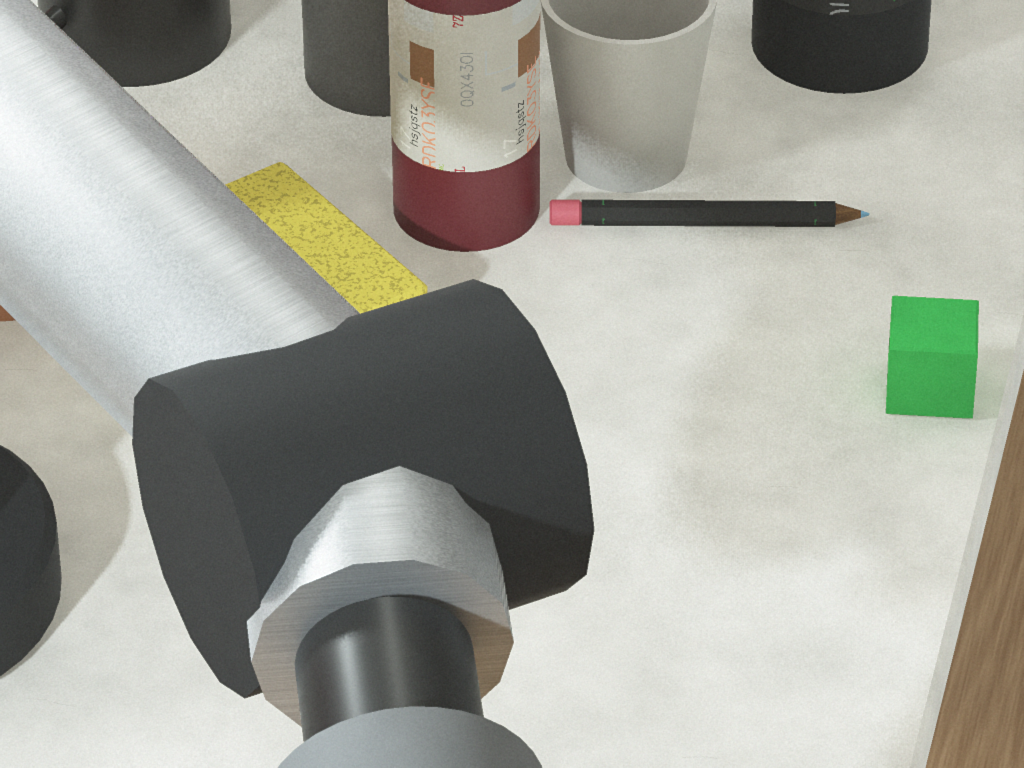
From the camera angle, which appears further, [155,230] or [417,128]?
[417,128]

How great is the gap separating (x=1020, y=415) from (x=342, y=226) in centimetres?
124.5

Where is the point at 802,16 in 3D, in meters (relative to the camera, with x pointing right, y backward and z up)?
(0.122, -1.863, 0.154)

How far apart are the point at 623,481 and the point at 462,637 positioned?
38.9 cm

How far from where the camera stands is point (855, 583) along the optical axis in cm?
164.1

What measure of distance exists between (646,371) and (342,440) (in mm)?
432

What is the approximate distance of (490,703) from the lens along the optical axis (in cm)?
159.1

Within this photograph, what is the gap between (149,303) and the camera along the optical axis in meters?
1.366

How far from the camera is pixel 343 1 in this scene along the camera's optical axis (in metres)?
1.838

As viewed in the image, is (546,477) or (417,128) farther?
(417,128)

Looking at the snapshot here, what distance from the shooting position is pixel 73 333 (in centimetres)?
138.5

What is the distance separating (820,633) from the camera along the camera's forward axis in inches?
63.76

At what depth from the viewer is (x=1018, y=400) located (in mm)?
2952

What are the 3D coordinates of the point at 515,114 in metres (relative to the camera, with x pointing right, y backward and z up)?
(0.001, -1.764, 0.107)

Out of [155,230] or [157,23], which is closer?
[155,230]

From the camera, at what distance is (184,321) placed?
4.462 feet

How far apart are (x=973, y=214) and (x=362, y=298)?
0.264 meters

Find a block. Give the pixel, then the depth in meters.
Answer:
(932, 357), 1.696 meters
